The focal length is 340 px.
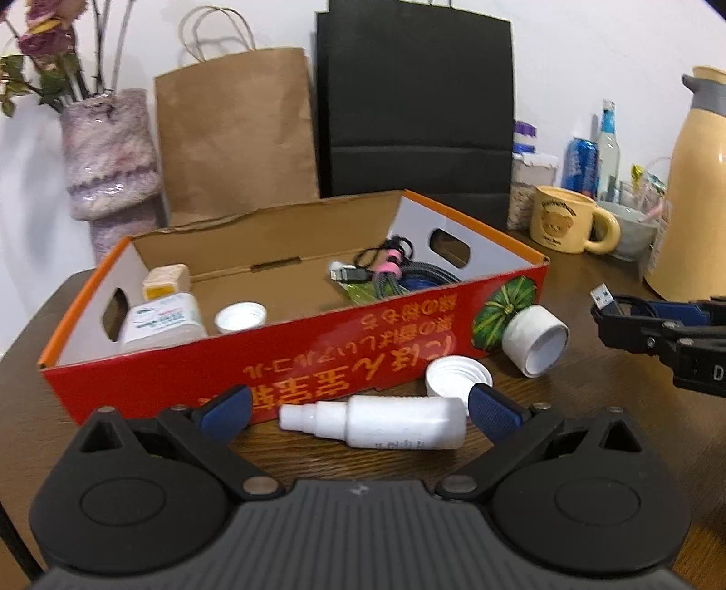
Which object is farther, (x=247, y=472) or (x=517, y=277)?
(x=517, y=277)

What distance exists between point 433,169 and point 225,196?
0.264 metres

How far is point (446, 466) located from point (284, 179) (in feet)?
1.189

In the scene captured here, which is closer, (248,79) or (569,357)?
(569,357)

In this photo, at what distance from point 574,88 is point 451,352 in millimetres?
663

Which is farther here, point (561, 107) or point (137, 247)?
point (561, 107)

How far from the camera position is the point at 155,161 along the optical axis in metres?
0.348

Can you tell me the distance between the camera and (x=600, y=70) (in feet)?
1.548

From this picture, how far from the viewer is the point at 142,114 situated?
0.298m

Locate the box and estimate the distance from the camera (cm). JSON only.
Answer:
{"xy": [363, 344], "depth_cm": 18.1}

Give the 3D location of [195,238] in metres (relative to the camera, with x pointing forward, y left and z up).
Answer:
(0.329, 0.179, 0.069)

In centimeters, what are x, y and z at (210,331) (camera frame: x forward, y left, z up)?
(27.0, 13.0, -2.4)

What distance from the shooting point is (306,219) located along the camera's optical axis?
1.204 feet

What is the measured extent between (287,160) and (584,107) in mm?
627

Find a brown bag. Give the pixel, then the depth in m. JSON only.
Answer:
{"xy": [236, 131], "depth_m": 0.357}

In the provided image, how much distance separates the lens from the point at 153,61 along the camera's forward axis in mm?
316

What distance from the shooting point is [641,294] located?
31.4 centimetres

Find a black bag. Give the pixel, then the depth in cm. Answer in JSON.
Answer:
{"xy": [419, 100], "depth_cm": 35.1}

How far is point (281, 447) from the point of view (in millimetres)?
173

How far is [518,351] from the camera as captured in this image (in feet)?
0.671

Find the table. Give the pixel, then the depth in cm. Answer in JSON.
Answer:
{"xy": [522, 412], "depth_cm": 9.6}
